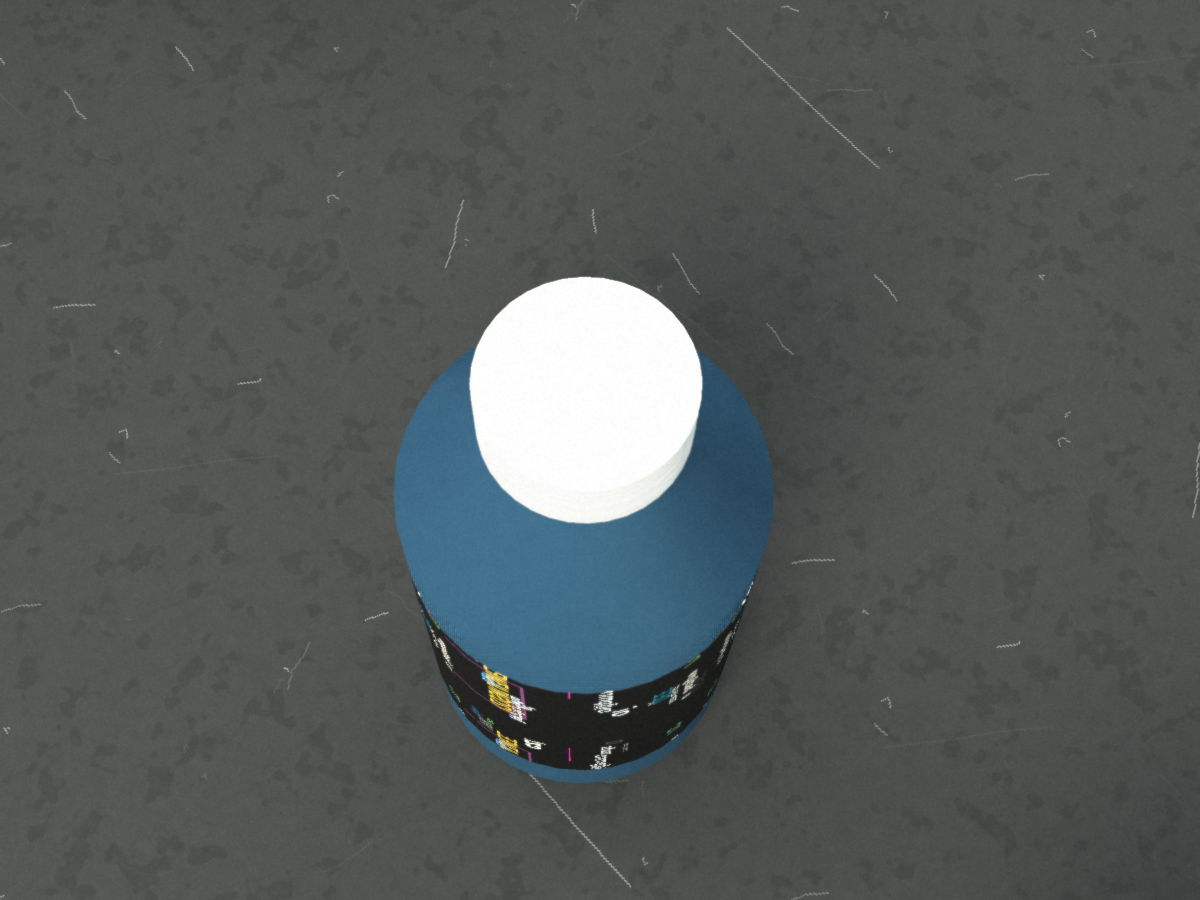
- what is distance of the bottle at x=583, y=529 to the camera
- 23.7 cm.
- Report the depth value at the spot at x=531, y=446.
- 22.3 cm.
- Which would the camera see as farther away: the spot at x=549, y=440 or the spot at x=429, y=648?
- The spot at x=429, y=648.
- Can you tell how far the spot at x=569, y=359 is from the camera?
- 22.7 cm.
